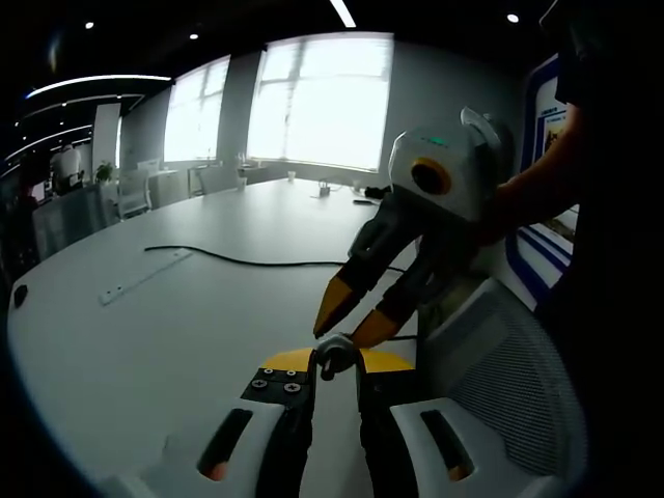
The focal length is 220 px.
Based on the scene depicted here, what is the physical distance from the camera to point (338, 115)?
2.209m

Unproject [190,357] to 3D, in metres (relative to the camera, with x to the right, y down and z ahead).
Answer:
(-0.211, 0.152, 0.238)

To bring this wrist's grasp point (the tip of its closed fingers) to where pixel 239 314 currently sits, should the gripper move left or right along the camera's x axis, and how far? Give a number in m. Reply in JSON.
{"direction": "left", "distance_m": 0.173}

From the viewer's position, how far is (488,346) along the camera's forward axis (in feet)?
0.682

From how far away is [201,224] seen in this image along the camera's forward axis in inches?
27.34

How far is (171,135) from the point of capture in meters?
3.087

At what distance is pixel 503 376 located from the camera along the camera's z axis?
15.9cm

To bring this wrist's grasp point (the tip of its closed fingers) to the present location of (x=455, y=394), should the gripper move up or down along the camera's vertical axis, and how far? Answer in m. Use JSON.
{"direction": "down", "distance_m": 0.122}

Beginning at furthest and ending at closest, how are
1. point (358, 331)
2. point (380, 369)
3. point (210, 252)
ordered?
point (210, 252) → point (358, 331) → point (380, 369)

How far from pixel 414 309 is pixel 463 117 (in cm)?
14.7

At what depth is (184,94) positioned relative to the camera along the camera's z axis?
2700 millimetres

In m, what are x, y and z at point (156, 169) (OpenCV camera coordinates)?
(-2.780, -1.265, 2.346)

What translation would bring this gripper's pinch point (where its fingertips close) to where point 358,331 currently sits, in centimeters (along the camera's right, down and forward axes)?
(1.2, -0.2, 3.3)

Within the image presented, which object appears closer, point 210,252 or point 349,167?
point 210,252

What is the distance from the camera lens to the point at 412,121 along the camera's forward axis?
6.196ft

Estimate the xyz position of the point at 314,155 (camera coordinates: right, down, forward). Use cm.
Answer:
(-26.9, -118.3, 249.8)

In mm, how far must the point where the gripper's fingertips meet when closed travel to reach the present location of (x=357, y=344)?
32

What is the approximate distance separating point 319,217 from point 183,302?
0.674 m

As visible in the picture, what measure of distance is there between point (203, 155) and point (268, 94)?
156.7 cm

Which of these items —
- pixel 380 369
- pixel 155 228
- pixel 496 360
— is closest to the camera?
pixel 380 369

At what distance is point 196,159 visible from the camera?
3085 mm

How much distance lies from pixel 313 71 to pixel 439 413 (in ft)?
10.146

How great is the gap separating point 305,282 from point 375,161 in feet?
7.137

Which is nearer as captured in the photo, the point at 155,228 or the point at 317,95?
the point at 155,228

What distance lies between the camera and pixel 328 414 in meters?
0.209

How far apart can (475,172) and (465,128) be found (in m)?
0.036
